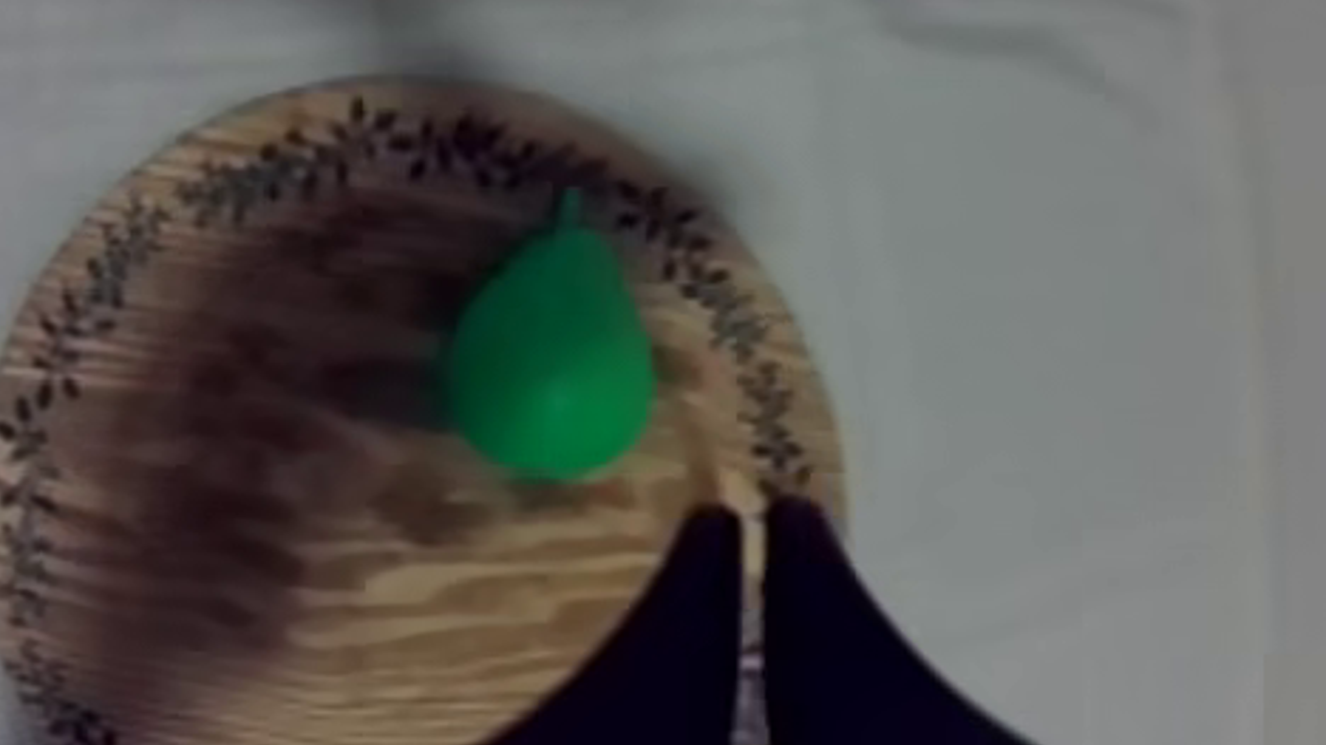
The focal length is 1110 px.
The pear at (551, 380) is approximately 6.4 centimeters in width.
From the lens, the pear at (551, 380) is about 30.8 centimeters away.
